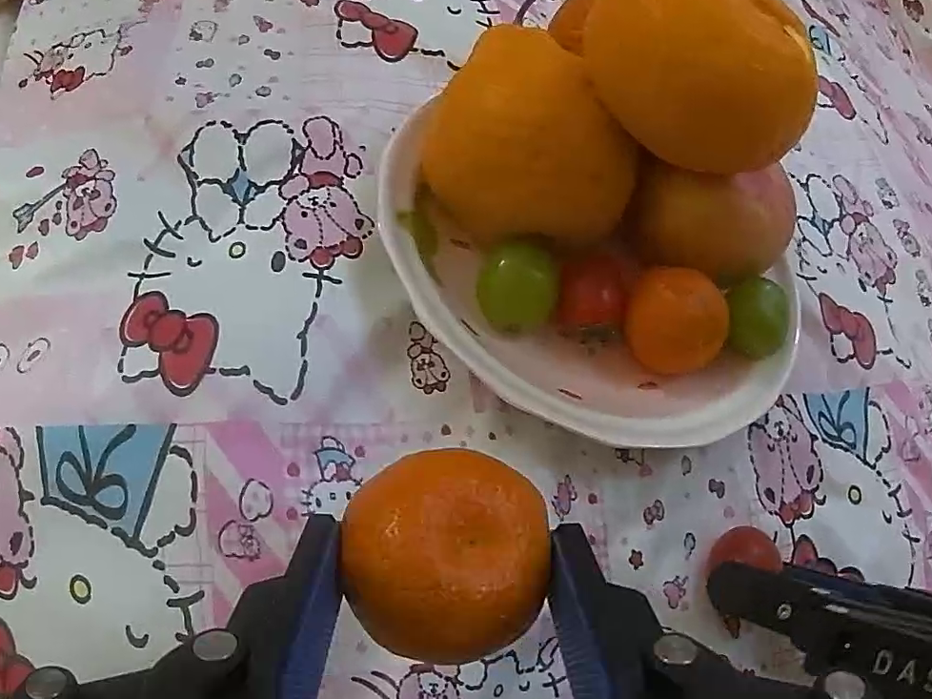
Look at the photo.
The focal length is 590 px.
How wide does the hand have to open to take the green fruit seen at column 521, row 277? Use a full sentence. The physical width of the green fruit seen at column 521, row 277 comes out to 0.030 metres.
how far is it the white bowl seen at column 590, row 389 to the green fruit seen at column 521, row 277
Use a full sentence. In the real scene, the white bowl seen at column 590, row 389 and the green fruit seen at column 521, row 277 are separated by 0.051 metres, point to point.
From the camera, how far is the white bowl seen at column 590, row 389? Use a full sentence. The photo places the white bowl seen at column 590, row 389 at a depth of 0.222 metres.
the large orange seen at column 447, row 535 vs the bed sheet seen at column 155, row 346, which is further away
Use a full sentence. Looking at the large orange seen at column 447, row 535 and the bed sheet seen at column 155, row 346, the one further back is the bed sheet.
